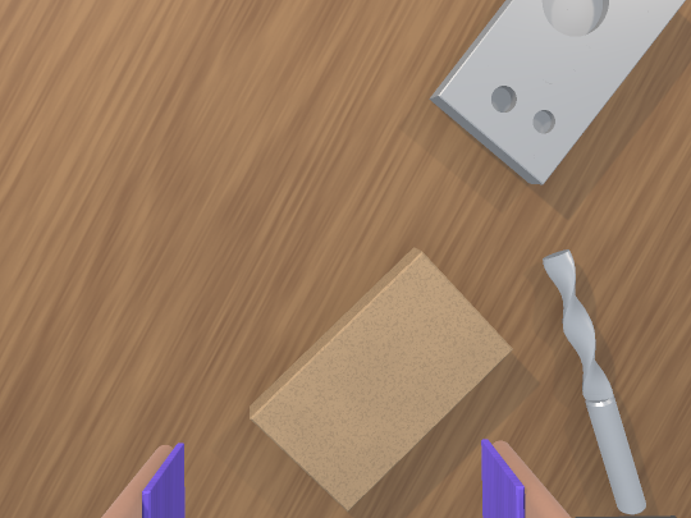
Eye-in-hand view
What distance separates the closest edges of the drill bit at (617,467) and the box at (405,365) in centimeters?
2.8

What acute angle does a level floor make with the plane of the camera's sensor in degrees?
12

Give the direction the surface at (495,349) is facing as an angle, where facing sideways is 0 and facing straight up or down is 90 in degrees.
90

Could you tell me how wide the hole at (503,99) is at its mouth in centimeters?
1.1

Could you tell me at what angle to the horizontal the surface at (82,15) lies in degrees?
0

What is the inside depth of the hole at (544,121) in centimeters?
0.4

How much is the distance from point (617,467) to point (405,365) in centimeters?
11.4

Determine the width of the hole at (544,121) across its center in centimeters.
1.0

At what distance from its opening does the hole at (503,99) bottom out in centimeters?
0.6

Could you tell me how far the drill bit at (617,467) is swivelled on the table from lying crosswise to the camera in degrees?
71

